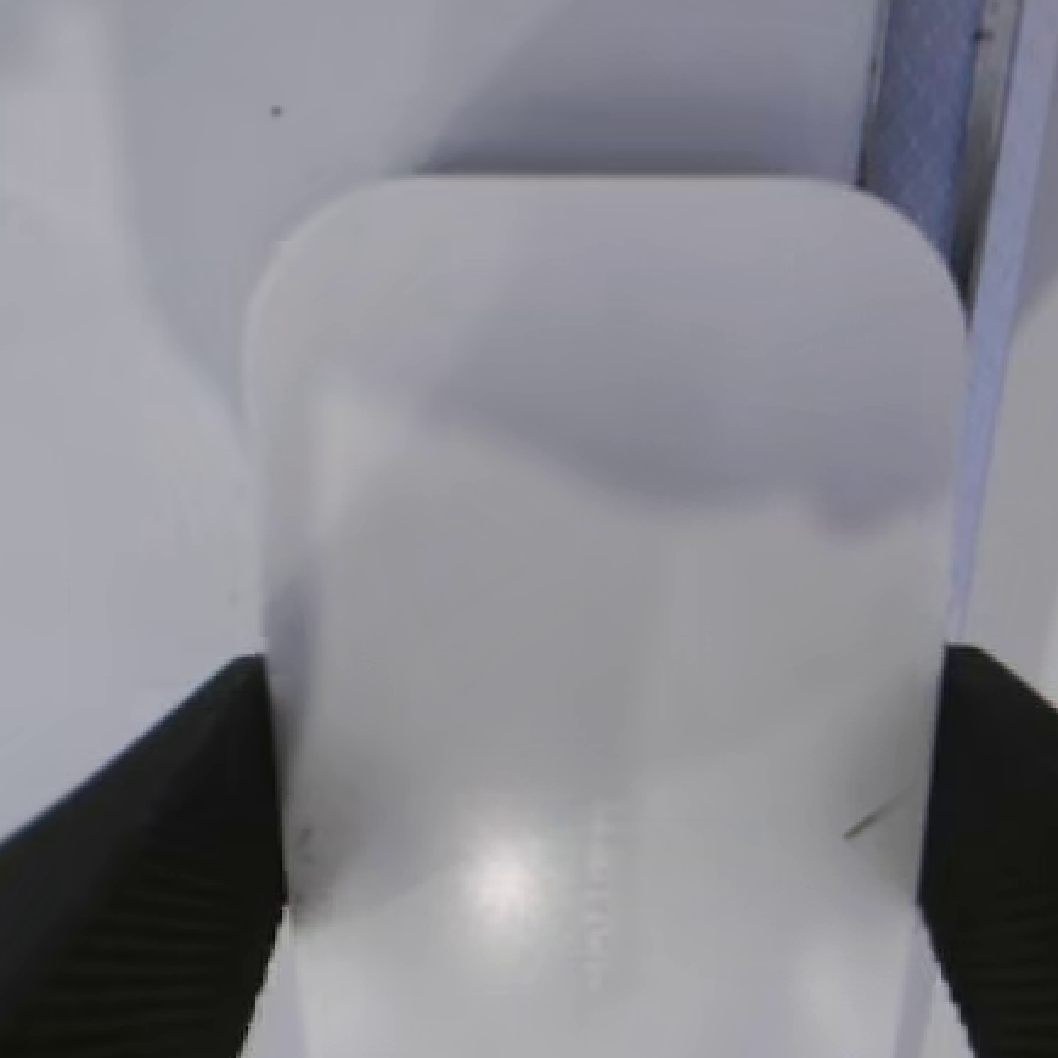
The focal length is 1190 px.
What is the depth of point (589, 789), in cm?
10.7
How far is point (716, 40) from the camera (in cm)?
12.1
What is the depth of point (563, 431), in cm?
10.0
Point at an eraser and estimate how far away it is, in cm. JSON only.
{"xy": [606, 497], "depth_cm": 10.1}
